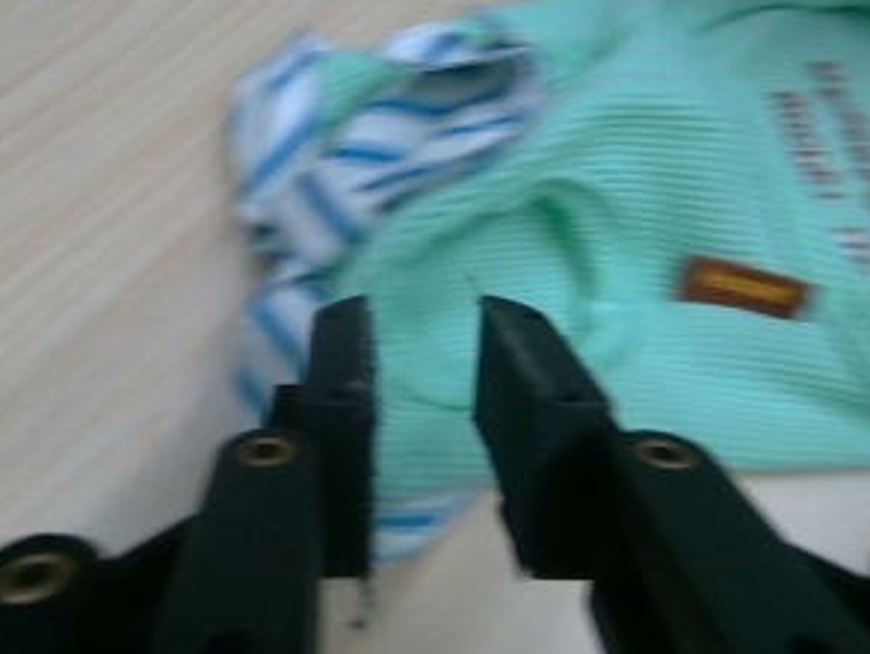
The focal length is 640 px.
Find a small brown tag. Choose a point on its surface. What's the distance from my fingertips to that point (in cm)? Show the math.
Where the fingertips would meet: at (428, 347), depth ≈ 11.2 cm
Small brown tag: at (720, 282), depth ≈ 16.3 cm
Ahead = object depth - fingertip depth = 16.3 - 11.2 = 5.1 cm
Right of the fingertips ≈ 8.0 cm
Down from the fingertips ≈ -1.4 cm
Straight-line distance = √(ahead² + right² + down²) = √(5.1² + 8.0² + (-1.4)²) = 9.6 cm
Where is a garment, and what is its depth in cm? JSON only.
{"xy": [756, 131], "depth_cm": 18.6}
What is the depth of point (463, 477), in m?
0.143
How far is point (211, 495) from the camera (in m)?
0.064
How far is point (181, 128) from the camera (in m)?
0.190
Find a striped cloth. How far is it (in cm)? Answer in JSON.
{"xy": [451, 110], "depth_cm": 16.0}
